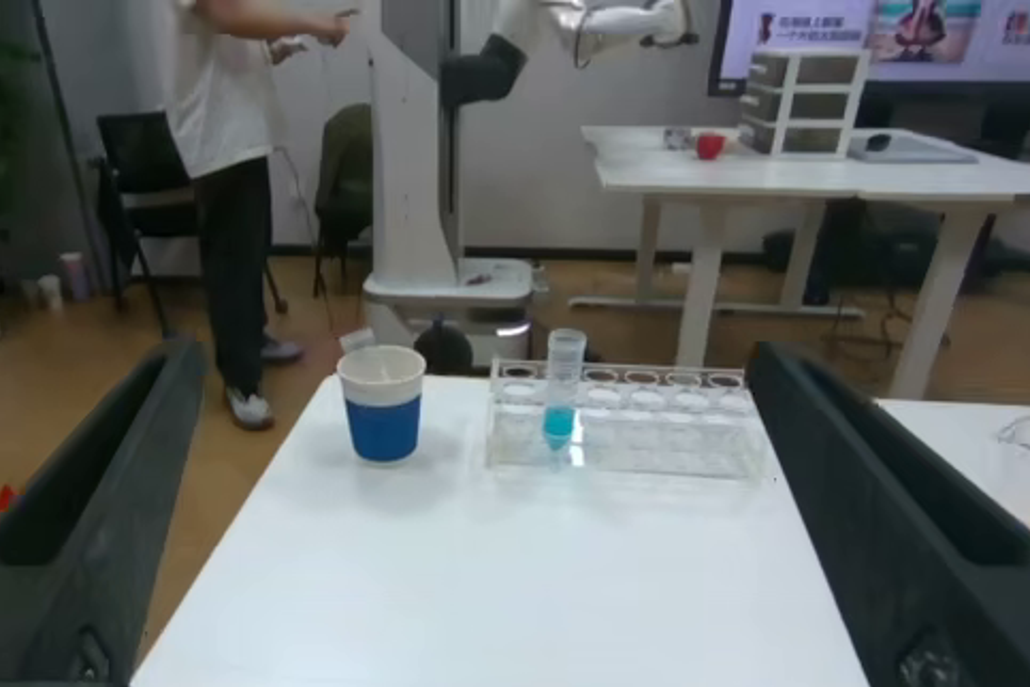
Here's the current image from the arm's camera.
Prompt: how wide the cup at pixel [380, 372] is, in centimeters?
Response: 6.2 centimeters

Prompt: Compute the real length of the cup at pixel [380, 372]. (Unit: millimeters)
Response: 105 millimeters

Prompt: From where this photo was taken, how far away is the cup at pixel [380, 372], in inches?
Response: 24.7 inches

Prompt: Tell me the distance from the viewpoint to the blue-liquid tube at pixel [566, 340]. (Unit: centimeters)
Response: 57.3 centimeters

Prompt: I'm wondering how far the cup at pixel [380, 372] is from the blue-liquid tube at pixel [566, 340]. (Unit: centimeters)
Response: 16.8 centimeters

